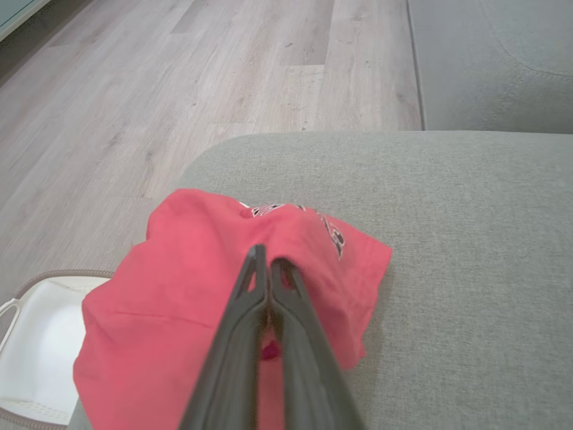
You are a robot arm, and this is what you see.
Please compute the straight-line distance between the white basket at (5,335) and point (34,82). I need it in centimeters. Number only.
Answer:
134.3
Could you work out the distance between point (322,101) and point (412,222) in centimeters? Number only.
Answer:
80.0
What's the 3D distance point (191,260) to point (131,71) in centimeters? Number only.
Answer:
134.0
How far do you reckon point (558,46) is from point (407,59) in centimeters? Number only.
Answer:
68.8
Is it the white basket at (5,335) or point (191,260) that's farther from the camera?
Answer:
white basket at (5,335)
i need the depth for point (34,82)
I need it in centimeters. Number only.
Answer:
126.3
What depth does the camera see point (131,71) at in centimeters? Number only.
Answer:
119.1
